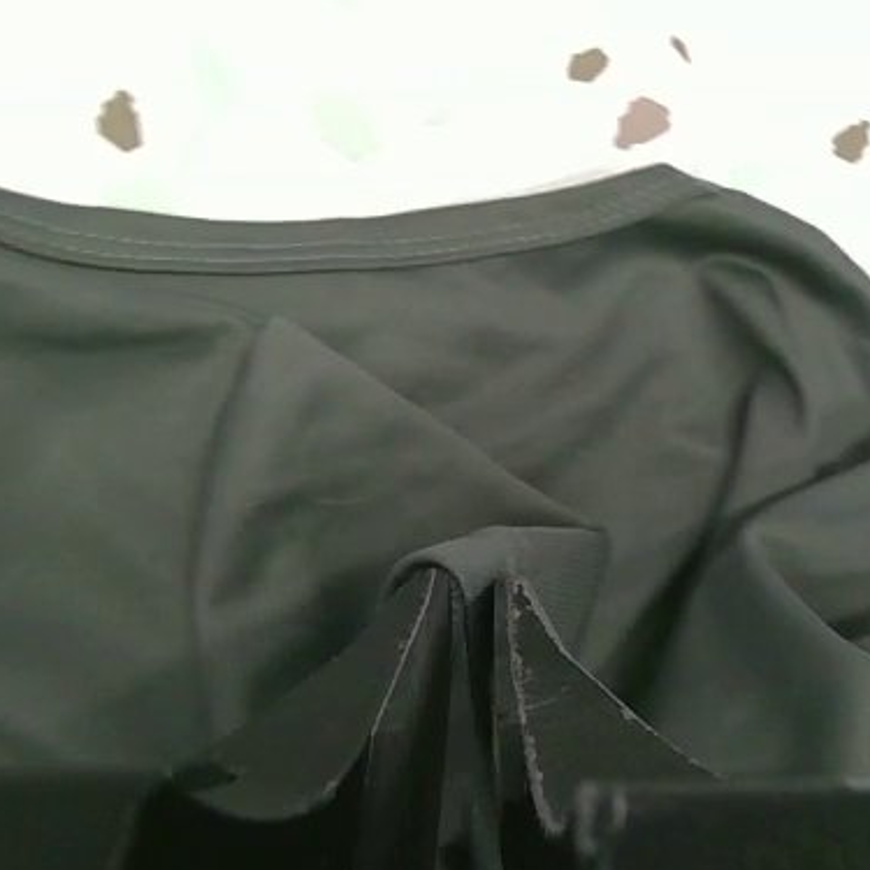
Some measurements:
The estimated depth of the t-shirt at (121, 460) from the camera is 17.3 cm.
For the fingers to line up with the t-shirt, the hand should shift 6.8 cm left.
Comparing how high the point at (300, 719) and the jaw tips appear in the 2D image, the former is lower.
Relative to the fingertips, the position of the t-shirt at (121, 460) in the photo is higher.
